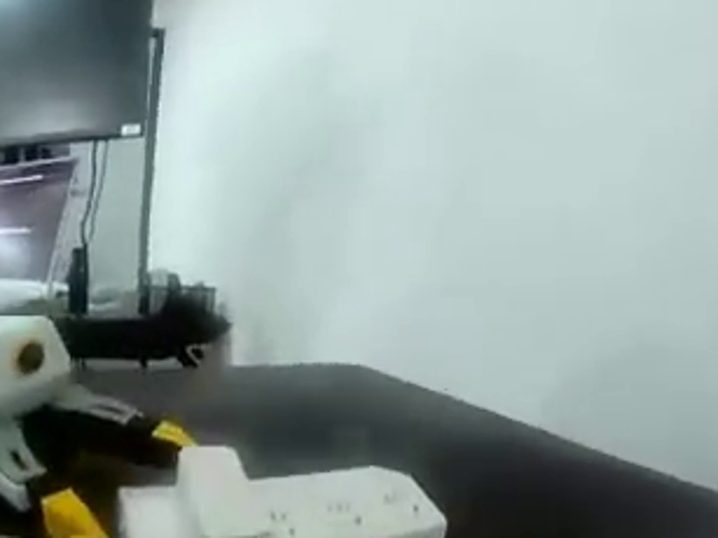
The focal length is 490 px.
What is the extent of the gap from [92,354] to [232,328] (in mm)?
442

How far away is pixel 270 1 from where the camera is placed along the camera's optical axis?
1.381 metres

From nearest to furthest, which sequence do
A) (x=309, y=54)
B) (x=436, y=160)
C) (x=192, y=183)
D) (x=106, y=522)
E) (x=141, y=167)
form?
(x=106, y=522) < (x=436, y=160) < (x=309, y=54) < (x=192, y=183) < (x=141, y=167)

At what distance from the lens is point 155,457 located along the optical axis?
0.286 m

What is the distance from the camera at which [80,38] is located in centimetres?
64.9

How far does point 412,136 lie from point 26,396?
75.7 centimetres

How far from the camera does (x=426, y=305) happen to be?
829 millimetres

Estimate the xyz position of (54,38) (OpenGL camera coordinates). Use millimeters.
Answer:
(-471, 407, -648)

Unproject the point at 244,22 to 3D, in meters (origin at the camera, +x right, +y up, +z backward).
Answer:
(-0.345, 0.870, -1.547)

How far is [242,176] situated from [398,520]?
135.3cm

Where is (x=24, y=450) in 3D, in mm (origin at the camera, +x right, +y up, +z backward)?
(-200, -111, -237)

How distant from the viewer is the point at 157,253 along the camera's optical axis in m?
2.362

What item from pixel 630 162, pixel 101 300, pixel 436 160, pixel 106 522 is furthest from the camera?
pixel 101 300

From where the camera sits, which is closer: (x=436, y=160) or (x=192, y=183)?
(x=436, y=160)

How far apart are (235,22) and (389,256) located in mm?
1222

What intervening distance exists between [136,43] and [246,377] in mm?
562

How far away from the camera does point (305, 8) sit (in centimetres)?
119.9

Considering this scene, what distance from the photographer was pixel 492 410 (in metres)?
0.693

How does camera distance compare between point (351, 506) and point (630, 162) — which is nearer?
point (351, 506)

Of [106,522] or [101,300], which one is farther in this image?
[101,300]

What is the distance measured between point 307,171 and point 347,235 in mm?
236

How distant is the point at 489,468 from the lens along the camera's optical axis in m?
0.457

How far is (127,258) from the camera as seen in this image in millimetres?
2511
